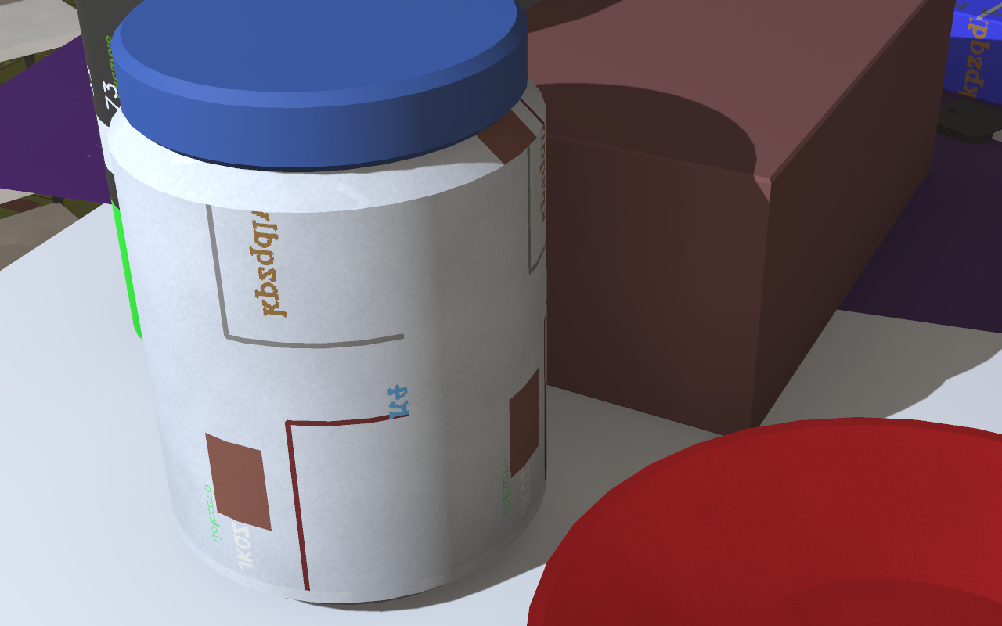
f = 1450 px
Is the box near 721,185 in front of the jar near 339,282, as seen from the camera? Reply YES or NO.
=> NO
The surface at 220,443 — depth in millimetres? Leave out the unit.
=> 283
I'm wondering how far the box near 721,185 is from the surface at 220,443. Use millimetres. Leave out the unit.
=> 122
Estimate the distance between the camera and the surface at 109,84. Use millimetres. Leave out the unit.
=> 351
